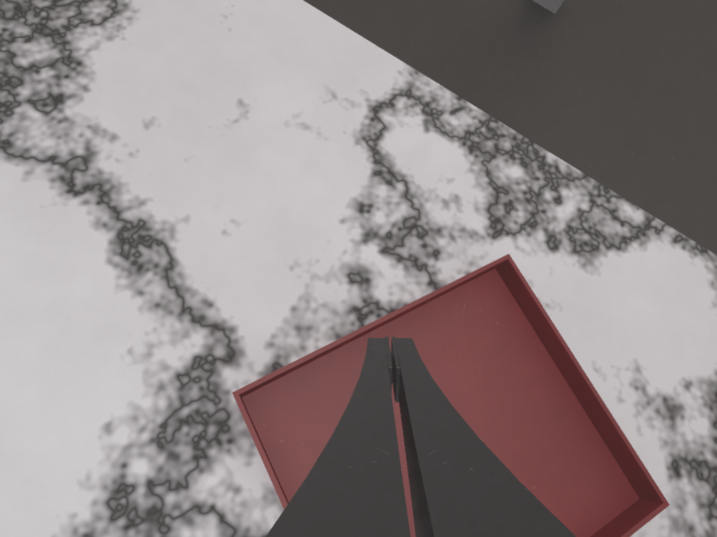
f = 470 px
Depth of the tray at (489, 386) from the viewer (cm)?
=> Maybe 29.2 cm.
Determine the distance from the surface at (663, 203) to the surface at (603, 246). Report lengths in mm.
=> 1295 mm
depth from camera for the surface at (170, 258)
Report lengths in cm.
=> About 29.1 cm.
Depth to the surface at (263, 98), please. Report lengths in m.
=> I'd estimate 0.341 m.
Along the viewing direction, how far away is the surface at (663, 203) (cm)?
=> Maybe 139.6 cm.
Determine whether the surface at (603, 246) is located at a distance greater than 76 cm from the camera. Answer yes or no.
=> no
